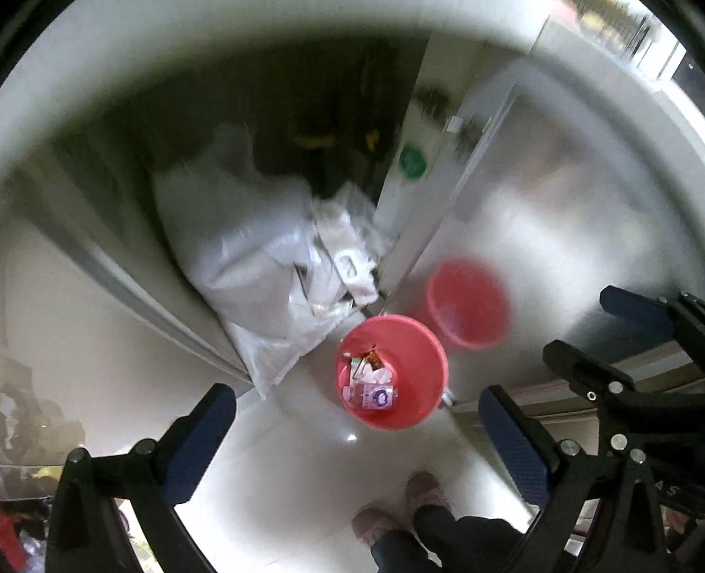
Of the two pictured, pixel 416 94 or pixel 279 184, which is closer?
pixel 416 94

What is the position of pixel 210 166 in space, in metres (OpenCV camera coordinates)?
(-0.162, -0.139, 0.278)

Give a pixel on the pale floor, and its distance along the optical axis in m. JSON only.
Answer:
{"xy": [304, 479], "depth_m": 0.574}

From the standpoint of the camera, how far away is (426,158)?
1.029ft

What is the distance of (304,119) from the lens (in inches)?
13.68

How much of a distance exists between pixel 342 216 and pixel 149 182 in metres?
0.30

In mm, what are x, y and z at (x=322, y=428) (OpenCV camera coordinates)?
(-74, 345, 634)

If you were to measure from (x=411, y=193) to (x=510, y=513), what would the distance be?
3.059ft

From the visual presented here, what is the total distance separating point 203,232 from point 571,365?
1.137ft

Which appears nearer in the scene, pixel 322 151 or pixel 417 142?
pixel 417 142

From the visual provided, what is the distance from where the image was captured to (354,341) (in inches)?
23.83

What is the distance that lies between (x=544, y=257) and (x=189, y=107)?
0.41 m

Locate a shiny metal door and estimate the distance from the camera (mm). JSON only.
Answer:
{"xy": [561, 249], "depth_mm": 231}

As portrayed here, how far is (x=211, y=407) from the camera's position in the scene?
8.3 centimetres

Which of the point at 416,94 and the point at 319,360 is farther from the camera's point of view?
the point at 319,360

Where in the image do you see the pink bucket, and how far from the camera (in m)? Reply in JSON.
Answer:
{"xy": [421, 362], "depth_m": 0.581}

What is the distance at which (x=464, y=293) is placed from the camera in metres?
0.41

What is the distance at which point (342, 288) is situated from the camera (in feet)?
1.95

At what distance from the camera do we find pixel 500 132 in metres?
0.22

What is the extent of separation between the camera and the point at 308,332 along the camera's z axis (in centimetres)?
59.6
